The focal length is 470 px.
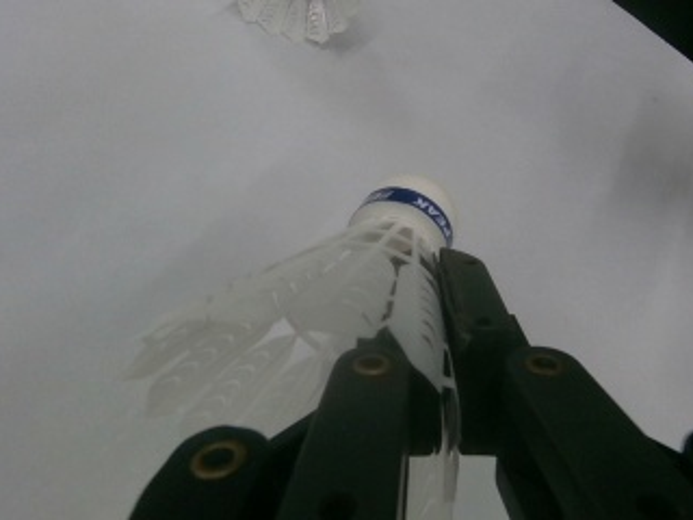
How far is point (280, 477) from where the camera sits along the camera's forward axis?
0.203 ft

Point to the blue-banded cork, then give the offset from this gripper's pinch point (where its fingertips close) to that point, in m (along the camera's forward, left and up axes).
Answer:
(403,204), offset (0.020, 0.003, 0.023)

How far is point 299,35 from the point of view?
23.2 cm

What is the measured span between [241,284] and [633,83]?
30.5 centimetres

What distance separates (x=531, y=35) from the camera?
0.295 m

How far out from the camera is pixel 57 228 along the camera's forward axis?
0.525 ft

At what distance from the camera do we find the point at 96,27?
0.654 feet

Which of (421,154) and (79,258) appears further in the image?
(421,154)

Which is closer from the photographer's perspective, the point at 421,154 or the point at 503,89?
the point at 421,154

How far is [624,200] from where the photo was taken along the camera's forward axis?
25.2 cm

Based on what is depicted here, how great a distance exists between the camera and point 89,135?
0.178 meters

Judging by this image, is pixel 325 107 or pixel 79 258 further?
pixel 325 107

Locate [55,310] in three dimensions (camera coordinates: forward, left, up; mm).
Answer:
(149, 88, -15)

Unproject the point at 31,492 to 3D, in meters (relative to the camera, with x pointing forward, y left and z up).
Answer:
(0.129, 0.082, -0.061)

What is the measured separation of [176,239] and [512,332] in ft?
0.424

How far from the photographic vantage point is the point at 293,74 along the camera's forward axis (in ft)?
0.721

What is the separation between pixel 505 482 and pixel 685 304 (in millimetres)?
220

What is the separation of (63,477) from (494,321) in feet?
0.407

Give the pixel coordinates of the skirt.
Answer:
(360,293)
